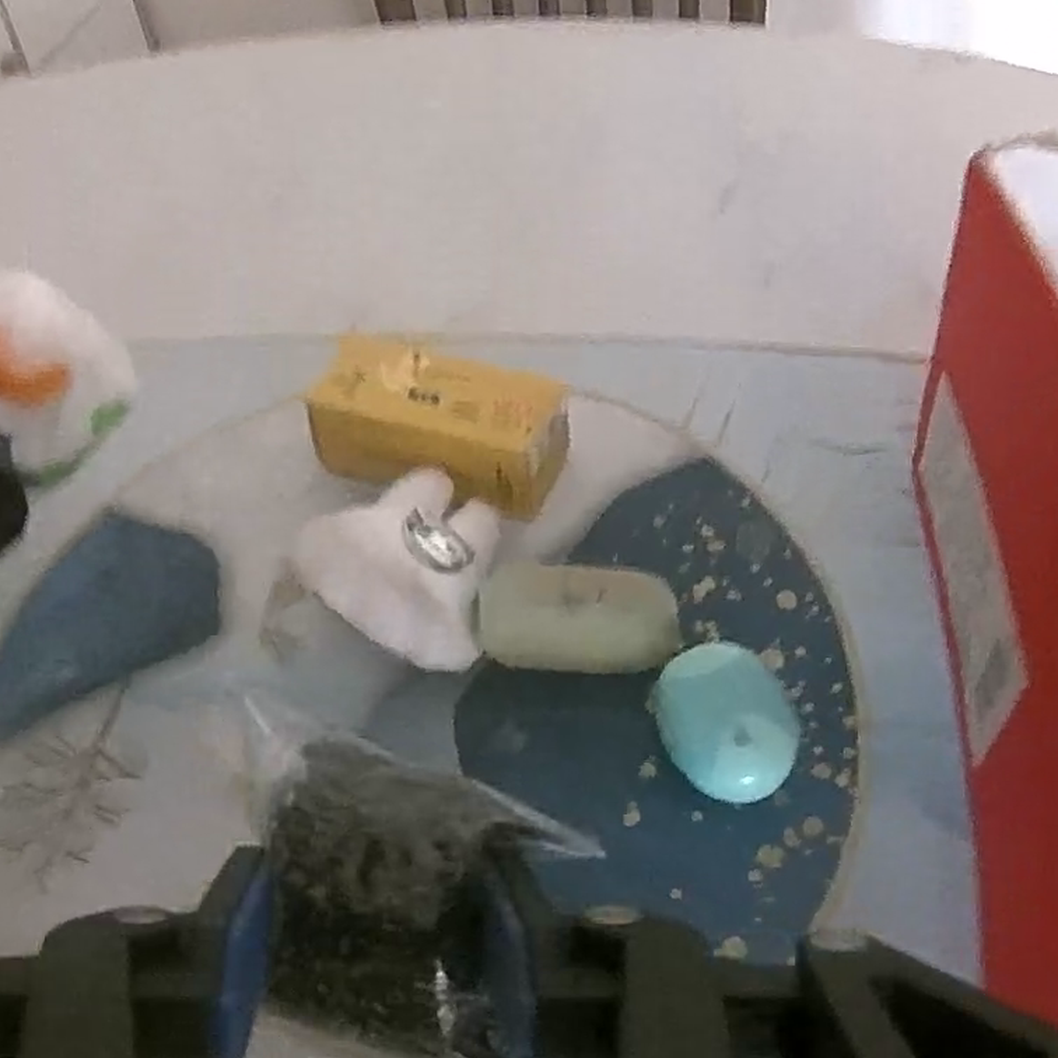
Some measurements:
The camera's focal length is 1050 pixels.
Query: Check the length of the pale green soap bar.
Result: 5.0 centimetres
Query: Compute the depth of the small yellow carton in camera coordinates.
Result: 29.3 centimetres
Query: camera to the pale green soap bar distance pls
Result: 25.3 centimetres
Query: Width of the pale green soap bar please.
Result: 2.7 centimetres
